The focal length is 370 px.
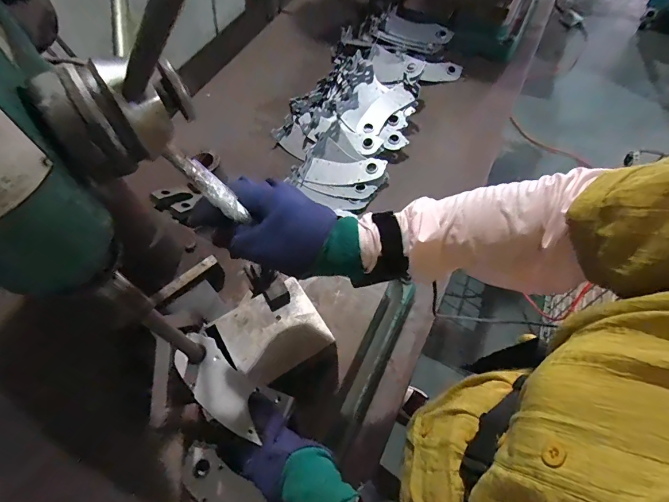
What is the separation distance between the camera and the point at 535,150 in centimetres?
179.0

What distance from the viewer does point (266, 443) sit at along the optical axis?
0.40 meters

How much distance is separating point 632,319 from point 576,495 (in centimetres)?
10.8

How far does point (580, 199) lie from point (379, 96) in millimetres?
682

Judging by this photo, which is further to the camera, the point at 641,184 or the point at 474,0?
the point at 474,0

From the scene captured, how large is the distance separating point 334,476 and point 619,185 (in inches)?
14.77

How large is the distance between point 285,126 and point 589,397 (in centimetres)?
82.0

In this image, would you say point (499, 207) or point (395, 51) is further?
point (395, 51)

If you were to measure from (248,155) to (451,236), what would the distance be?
639mm

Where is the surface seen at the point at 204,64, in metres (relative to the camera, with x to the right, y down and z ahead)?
(-0.582, -0.836, 1.661)

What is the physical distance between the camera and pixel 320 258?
34.5 centimetres

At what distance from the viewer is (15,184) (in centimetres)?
18.8

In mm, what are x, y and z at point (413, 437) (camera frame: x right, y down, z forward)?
(91, 214, 427)

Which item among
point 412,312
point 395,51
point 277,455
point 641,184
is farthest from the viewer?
point 395,51

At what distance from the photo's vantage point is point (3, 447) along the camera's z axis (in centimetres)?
57.3

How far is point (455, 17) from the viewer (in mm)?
1010

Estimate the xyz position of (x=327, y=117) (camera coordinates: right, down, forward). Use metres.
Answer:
(-0.018, -0.313, 0.871)

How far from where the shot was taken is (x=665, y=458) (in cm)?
17.1

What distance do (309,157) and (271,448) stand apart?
60.2 cm

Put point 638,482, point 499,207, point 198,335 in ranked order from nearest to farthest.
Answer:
point 638,482
point 499,207
point 198,335

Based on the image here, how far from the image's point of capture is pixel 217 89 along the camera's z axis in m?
1.00

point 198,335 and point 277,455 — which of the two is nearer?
point 277,455

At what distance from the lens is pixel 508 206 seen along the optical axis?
13.09 inches
